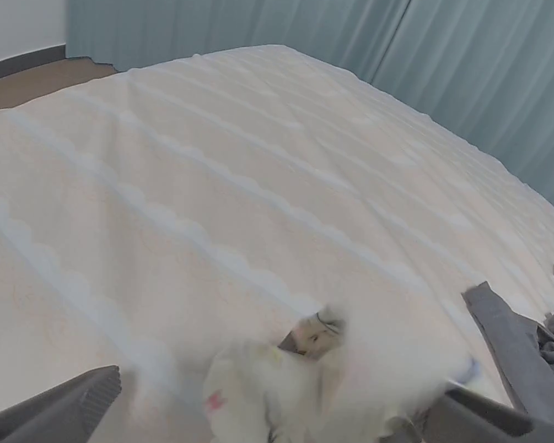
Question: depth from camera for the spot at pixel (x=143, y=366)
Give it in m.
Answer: approximately 0.111 metres

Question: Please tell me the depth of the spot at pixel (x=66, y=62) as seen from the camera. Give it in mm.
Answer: approximately 1306 millimetres

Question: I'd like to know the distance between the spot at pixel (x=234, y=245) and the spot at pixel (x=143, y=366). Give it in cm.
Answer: approximately 9.3 centimetres

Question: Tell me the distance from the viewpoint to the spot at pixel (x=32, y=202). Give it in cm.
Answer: approximately 14.8 centimetres

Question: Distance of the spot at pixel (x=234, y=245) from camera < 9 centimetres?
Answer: no

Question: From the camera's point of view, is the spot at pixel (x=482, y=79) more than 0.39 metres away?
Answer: yes

